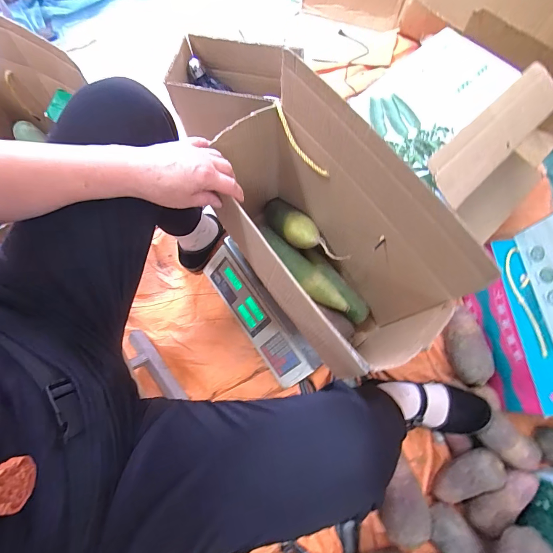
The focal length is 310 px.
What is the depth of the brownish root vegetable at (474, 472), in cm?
58.3
